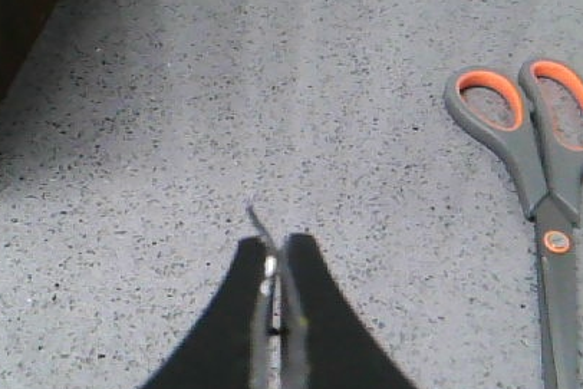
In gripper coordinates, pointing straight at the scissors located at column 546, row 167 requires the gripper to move down.
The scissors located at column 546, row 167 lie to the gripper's right.
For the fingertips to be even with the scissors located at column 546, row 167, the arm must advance 7.8 inches.
